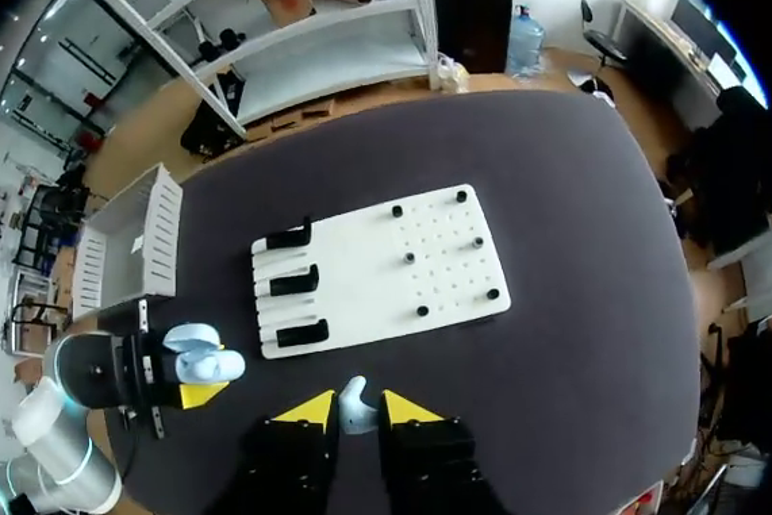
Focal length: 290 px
Prompt: I need the width of the board. Measure in mm.
Response: 160

Prompt: Please identify which of the board and the case is nearest the camera.
Response: case

Prompt: what's the real distance the board at (x=377, y=268) to the case at (x=202, y=366)
Measure in mm.
Response: 216

